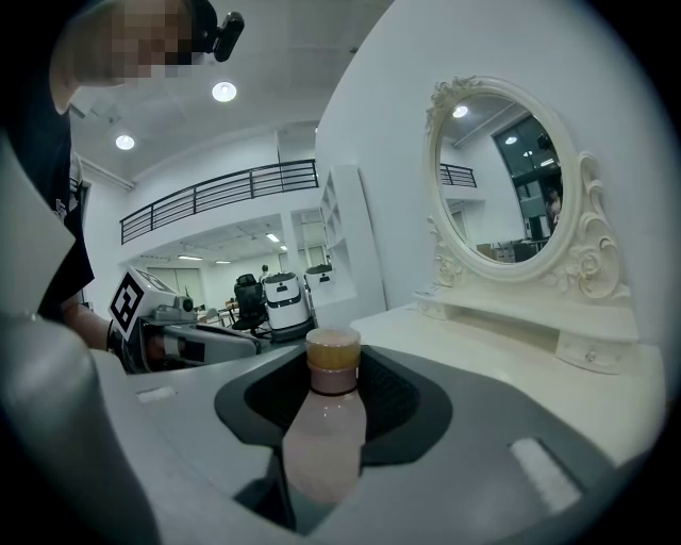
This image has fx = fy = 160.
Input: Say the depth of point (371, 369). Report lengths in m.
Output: Around 0.079 m.
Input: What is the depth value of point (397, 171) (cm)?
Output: Around 80.8 cm.
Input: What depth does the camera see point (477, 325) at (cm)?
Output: Around 42.6 cm.
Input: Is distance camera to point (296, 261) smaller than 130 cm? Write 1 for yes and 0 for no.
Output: 0
